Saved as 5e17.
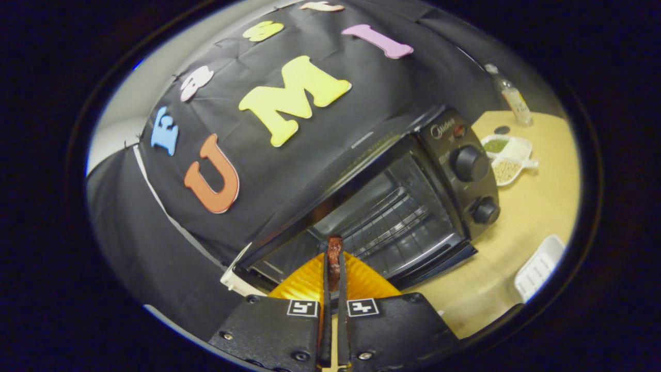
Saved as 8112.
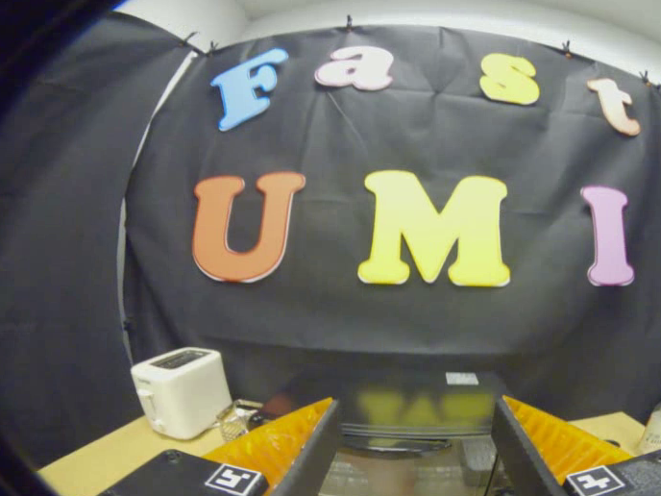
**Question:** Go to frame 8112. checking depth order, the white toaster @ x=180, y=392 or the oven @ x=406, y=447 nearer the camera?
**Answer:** oven

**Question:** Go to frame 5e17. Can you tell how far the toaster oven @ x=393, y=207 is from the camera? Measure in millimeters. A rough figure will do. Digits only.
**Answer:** 332

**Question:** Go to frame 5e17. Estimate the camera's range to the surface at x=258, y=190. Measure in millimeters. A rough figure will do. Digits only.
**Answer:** 559

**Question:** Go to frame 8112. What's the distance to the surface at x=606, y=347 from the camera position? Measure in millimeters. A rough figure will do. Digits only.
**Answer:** 511

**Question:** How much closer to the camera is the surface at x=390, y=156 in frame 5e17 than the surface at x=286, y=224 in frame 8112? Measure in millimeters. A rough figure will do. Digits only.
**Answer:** 617

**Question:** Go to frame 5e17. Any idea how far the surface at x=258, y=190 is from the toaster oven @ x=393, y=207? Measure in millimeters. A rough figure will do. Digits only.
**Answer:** 462

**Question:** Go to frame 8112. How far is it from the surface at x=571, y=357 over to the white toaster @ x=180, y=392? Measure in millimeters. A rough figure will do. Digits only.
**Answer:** 880

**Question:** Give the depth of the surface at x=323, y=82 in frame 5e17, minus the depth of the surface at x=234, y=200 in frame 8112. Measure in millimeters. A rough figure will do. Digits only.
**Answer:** -313

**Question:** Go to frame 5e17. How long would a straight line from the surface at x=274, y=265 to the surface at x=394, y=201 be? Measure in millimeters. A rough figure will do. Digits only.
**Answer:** 270

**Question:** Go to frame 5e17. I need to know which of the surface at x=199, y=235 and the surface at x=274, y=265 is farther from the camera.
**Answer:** surface at x=199, y=235

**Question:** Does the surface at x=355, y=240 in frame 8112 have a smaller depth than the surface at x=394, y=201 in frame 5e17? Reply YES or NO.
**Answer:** NO

